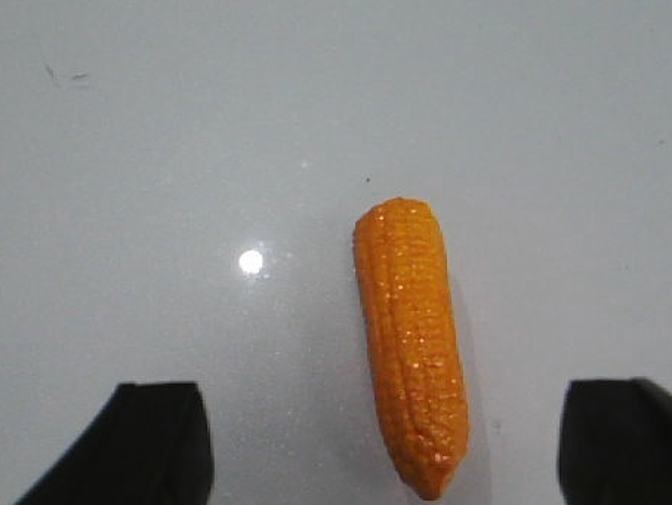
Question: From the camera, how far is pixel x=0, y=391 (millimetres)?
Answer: ~357 mm

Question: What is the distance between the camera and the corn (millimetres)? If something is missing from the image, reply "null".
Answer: ~300 mm

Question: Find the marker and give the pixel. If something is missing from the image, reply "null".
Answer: null

